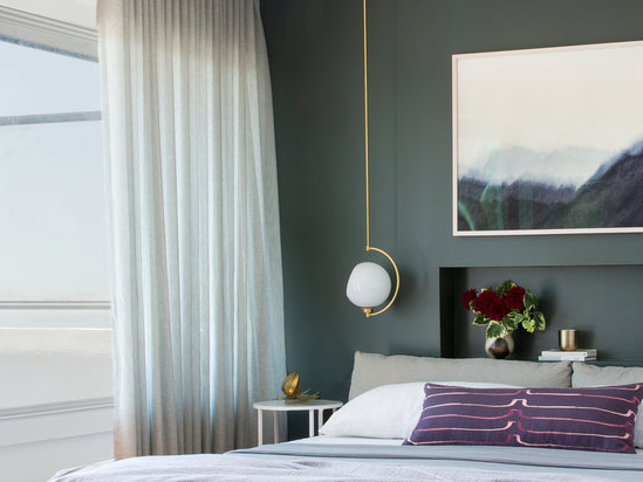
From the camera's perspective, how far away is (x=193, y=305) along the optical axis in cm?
520

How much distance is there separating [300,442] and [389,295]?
1.11 m

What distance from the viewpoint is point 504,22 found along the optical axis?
5504mm

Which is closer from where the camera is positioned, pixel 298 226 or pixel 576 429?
pixel 576 429

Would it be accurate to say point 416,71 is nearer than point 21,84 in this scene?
No

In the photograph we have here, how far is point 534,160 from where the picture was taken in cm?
540

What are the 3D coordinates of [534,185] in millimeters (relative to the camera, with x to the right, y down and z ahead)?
(929, -242, 5405)

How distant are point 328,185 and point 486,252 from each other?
2.70ft

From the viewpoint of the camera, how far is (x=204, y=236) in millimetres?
5364

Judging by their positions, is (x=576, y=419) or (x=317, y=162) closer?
(x=576, y=419)

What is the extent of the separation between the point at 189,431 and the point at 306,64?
6.01 feet

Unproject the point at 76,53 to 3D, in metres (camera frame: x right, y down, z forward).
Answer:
(-0.98, -0.75, 4.97)

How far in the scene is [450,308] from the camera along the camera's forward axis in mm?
5677

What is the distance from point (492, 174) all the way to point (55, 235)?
1.93m

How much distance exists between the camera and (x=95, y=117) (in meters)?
5.05

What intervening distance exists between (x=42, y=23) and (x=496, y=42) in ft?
6.53

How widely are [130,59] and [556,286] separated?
6.94ft

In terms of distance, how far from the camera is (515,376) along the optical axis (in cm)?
508

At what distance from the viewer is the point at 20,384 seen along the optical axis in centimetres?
459

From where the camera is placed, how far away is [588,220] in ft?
17.4

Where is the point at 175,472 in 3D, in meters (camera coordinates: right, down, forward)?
(-0.44, 0.69, 3.65)
